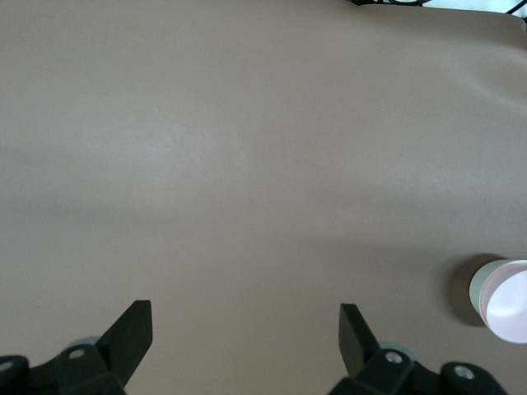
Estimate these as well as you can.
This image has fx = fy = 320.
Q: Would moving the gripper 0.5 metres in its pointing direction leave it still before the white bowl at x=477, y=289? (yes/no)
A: no
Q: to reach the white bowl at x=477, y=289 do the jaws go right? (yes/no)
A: yes
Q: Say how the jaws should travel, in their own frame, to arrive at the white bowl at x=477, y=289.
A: 0.322 metres right, 0.094 metres down and 0.296 metres forward
